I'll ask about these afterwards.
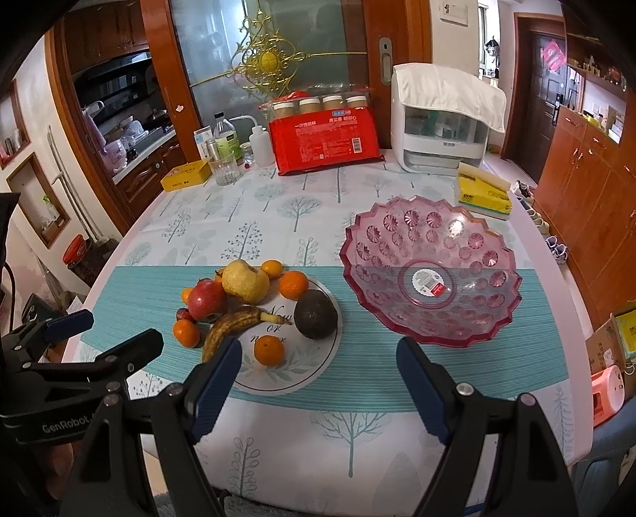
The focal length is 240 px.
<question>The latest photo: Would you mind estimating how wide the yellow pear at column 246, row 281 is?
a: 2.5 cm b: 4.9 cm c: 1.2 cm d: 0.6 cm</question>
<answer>b</answer>
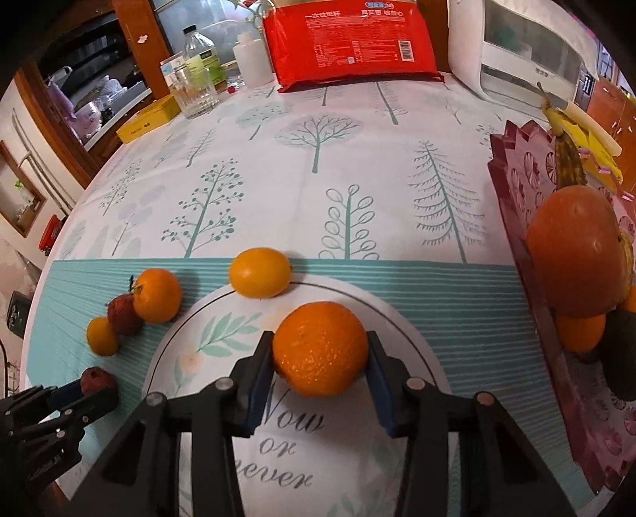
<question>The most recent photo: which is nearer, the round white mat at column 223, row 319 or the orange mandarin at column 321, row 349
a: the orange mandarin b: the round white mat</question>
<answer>a</answer>
